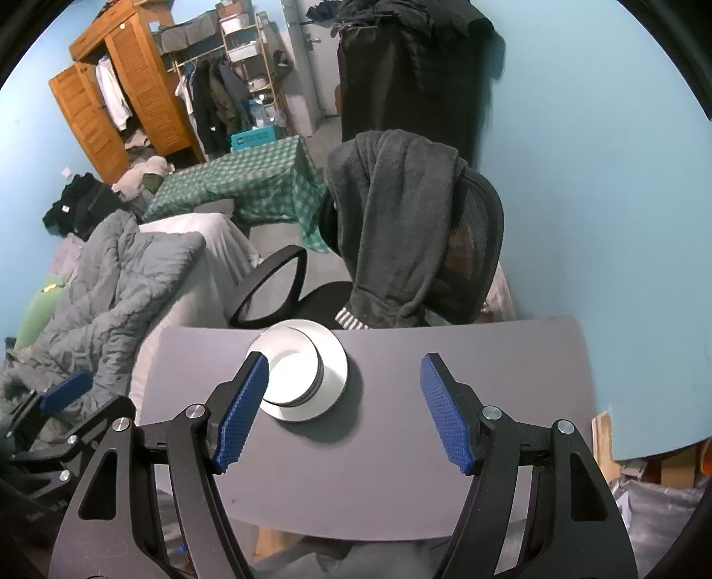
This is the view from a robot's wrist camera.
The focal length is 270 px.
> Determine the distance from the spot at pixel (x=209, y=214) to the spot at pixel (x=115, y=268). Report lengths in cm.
52.2 cm.
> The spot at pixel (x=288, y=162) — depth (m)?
1.324 m.
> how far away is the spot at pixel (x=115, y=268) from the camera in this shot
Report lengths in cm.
89.6 cm.
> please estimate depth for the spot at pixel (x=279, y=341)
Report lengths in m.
0.372 m.
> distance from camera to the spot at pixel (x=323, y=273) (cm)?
133.6 cm.
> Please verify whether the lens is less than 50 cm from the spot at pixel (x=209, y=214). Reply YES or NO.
NO.
